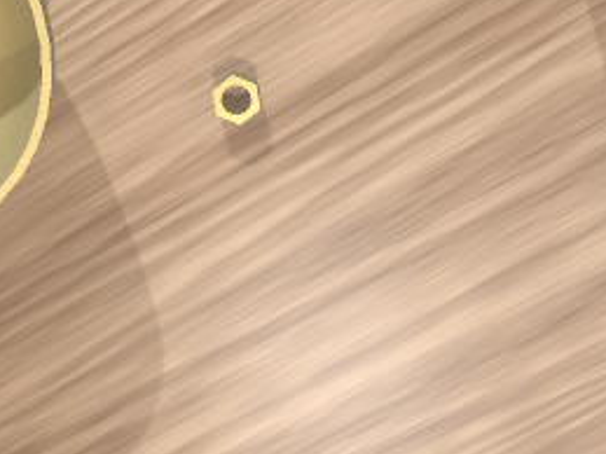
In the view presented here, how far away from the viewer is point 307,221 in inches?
16.48

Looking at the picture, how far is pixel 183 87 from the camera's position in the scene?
1.318 feet

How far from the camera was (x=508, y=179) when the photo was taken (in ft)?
1.355

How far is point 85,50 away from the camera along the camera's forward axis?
1.303ft
